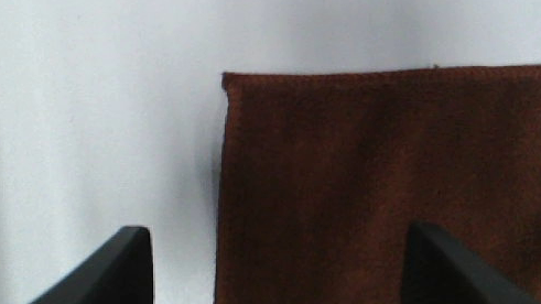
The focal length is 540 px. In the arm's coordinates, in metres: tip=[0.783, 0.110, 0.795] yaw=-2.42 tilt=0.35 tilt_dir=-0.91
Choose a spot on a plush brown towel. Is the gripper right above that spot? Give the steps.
Plush brown towel: at (510, 156)
Where the gripper would land: (268, 211)
Error right in the picture ~ 0.083 m
Error up in the picture ~ 0.020 m
Picture right, in the arm's axes = (cos(yaw), sin(yaw)) = (cos(-2.42), sin(-2.42)) = (-0.751, -0.661)
Picture up, in the arm's axes = (-sin(yaw), cos(yaw)) = (0.661, -0.751)
Move = error right * picture right + error up * picture up = 0.083 * (-0.751, -0.661) + 0.020 * (0.661, -0.751) = (-0.049, -0.070) m
New position = tip + move = (0.783, 0.110) + (-0.049, -0.070) = (0.734, 0.040) m
Length of the move = sqrt((-0.049)**2 + (-0.070)**2) = 0.085 m
Lined up (within 0.02 m)? 0.085 >= 0.02, so no
